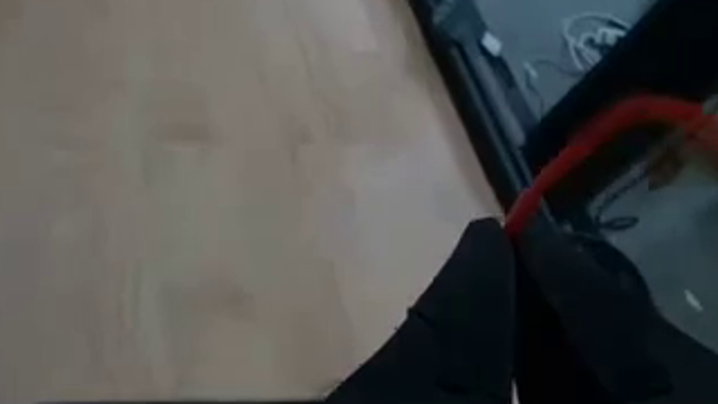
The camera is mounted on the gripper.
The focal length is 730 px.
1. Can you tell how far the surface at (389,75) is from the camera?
Around 48.9 cm.
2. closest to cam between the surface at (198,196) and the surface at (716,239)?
The surface at (198,196).
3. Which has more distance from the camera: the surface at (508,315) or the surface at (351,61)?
The surface at (351,61).
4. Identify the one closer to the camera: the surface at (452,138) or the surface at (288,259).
The surface at (288,259).
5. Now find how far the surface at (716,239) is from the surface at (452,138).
Around 172.5 cm.
